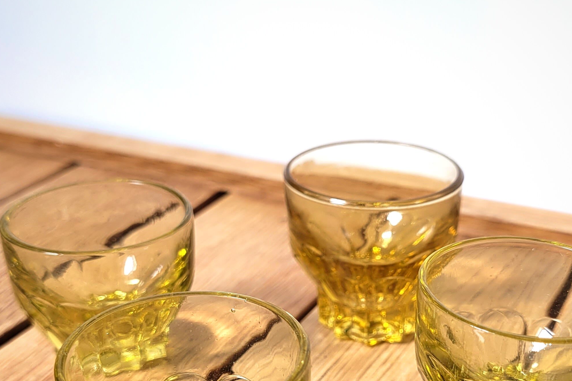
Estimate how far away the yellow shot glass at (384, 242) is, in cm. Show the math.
Edge pixels: (373, 140), (373, 344)
Real size ≈ 6.8 cm
Apparent size = 344 − 140 = 204 px
Focal length ≈ 870 px
Distance = focal length × real size / apparent size = 870 × 6.8 / 204 = 29.0 cm
